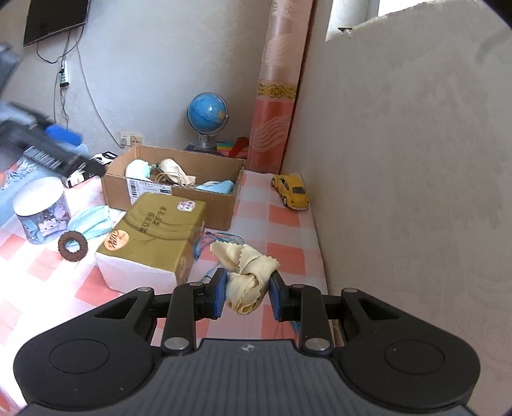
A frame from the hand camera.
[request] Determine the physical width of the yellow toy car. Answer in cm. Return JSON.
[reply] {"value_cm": 5.2}
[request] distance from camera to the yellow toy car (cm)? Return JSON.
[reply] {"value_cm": 44.5}
